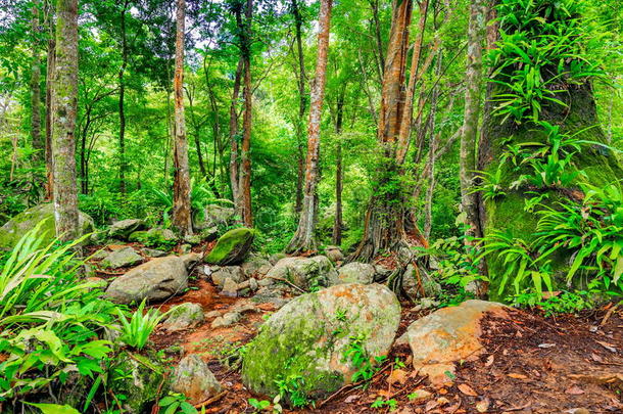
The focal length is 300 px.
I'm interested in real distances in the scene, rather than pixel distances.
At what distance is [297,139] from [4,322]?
35.6ft

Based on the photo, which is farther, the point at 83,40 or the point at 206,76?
the point at 206,76

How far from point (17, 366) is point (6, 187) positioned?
31.0ft

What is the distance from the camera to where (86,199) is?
9.42m

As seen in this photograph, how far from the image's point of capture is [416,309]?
13.6 ft

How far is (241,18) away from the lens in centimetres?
1060

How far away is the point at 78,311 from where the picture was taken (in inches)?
81.8

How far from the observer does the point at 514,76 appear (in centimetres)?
295

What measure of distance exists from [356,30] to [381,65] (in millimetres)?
1880

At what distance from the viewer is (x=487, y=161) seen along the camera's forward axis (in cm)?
328

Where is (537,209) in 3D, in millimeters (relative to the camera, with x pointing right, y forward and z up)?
(2060, 2691, -19)

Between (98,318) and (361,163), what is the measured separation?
19.3 feet

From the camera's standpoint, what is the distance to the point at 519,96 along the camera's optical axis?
9.56ft

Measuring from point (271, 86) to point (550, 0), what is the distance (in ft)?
46.9

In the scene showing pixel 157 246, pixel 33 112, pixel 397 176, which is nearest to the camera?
pixel 397 176

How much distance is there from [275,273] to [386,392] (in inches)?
185

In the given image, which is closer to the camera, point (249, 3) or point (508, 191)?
point (508, 191)

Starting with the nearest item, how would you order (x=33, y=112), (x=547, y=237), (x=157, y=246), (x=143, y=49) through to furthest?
1. (x=547, y=237)
2. (x=157, y=246)
3. (x=33, y=112)
4. (x=143, y=49)

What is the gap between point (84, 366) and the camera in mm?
1719

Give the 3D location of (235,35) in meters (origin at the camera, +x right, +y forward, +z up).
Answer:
(-2.57, 9.97, 5.79)

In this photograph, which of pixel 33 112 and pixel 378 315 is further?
pixel 33 112

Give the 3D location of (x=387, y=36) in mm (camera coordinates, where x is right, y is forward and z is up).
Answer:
(2936, 11406, 6581)

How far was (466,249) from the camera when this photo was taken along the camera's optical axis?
3.16 m
